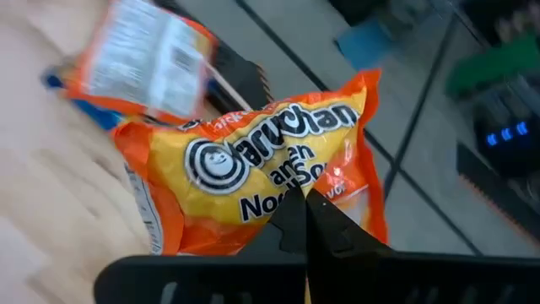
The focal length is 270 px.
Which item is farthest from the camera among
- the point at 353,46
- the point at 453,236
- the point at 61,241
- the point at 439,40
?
the point at 439,40

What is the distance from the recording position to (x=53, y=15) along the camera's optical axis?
314 mm

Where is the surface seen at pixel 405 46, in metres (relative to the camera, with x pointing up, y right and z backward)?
(0.882, 1.100, -2.281)

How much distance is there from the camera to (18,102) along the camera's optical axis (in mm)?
264

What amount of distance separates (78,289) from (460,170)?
2282mm

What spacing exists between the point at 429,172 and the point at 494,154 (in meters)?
0.959

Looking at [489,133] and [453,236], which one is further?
[489,133]

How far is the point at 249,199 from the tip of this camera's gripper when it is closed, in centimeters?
2.1

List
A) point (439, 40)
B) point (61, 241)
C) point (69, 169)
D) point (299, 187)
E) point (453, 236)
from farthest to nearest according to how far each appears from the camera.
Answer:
point (439, 40) > point (453, 236) > point (69, 169) > point (61, 241) > point (299, 187)

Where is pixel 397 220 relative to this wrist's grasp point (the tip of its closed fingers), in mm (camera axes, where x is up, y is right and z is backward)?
(-354, 658, -1366)

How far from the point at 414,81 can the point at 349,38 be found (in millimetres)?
641

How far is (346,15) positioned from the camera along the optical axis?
2.029 m

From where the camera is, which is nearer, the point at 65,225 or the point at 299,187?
the point at 299,187

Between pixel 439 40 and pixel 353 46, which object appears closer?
pixel 353 46

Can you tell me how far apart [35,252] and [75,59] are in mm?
180

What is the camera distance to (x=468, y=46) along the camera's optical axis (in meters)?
2.863

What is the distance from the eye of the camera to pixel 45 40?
0.982 ft

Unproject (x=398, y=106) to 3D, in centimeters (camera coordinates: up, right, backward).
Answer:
(31.5, 86.9, -190.6)

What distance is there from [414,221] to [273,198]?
167.1 centimetres

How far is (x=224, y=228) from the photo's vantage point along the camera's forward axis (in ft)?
0.331

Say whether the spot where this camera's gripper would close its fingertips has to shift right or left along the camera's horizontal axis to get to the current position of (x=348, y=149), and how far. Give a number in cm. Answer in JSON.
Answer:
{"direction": "right", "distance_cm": 2.2}

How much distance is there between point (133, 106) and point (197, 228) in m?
0.212

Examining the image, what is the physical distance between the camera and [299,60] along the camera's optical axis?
162.3 cm

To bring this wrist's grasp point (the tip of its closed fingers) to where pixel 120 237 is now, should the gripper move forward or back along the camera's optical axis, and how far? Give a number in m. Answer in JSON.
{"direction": "forward", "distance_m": 0.130}

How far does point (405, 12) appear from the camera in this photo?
90.12 inches

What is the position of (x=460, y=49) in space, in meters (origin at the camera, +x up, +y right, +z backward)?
(1.037, 1.881, -2.740)

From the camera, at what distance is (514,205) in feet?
6.817
